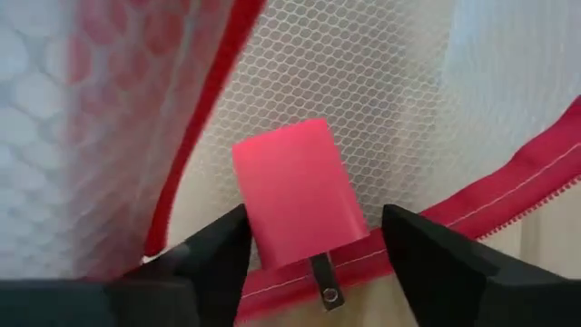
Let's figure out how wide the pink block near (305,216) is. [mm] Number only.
32
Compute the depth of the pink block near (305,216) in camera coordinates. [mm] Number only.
87
